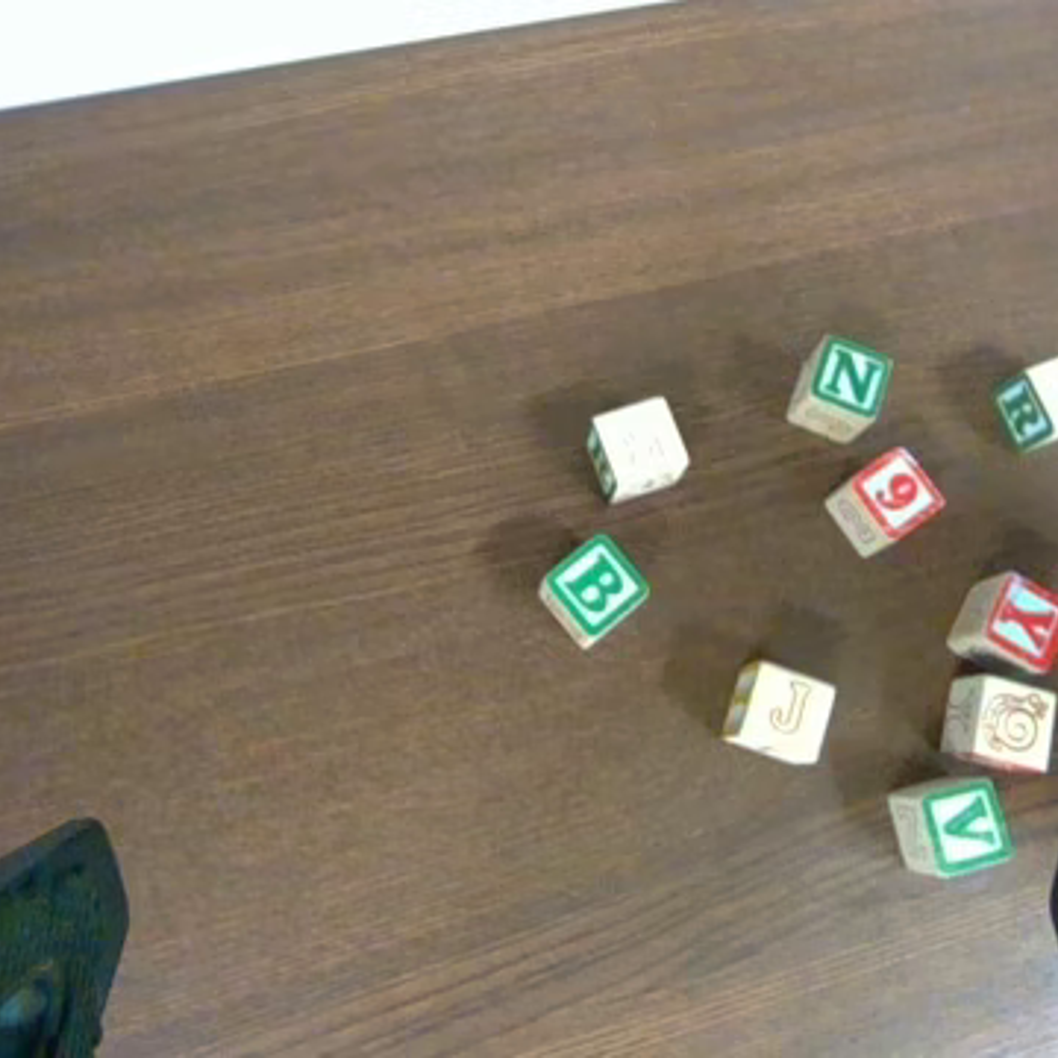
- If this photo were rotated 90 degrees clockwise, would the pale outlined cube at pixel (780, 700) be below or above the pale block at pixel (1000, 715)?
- above
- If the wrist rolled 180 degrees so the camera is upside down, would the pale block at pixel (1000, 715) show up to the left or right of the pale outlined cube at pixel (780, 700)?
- left
